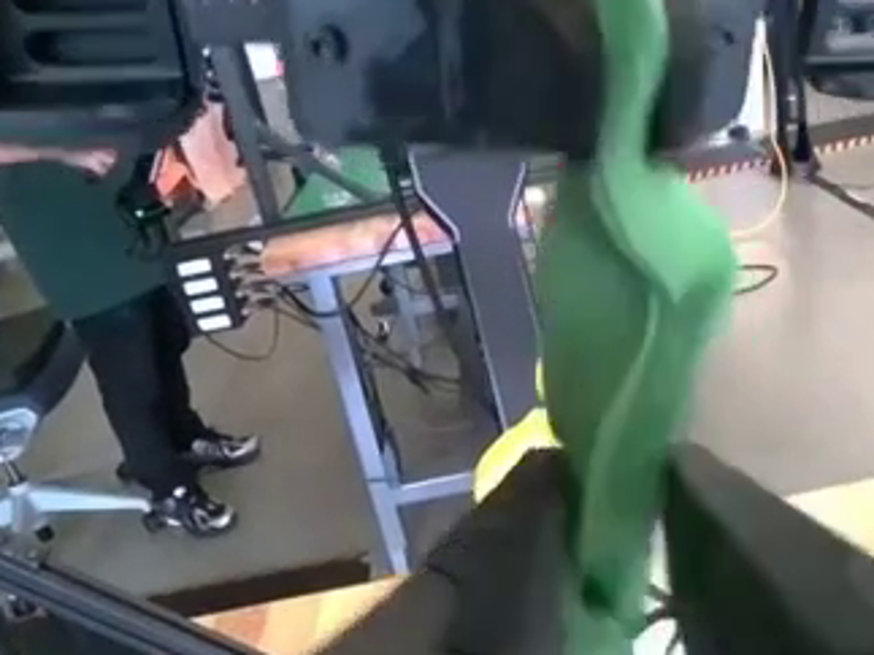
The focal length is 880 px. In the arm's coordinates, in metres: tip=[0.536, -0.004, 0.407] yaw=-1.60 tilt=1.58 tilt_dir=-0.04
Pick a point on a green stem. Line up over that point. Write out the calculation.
Green stem: at (612, 377)
Spot straight below the gripper: (596, 492)
Gap right in the picture ~ 0.004 m
Gap up in the picture ~ -0.004 m
Picture right, in the arm's axes = (cos(yaw), sin(yaw)) = (cos(-1.60), sin(-1.60)) = (-0.029, -1.000)
Picture up, in the arm's axes = (-sin(yaw), cos(yaw)) = (1.000, -0.029)
Move = gap right * picture right + gap up * picture up = 0.004 * (-0.029, -1.000) + (-0.004) * (1.000, -0.029) = (-0.004, -0.004) m
Goal = tip + move = (0.536, -0.004) + (-0.004, -0.004) = (0.532, -0.008) m
Length of the move = sqrt((-0.004)**2 + (-0.004)**2) = 0.006 m
Lined up to begin with (within 0.02 m)? 0.006 < 0.02, so yes
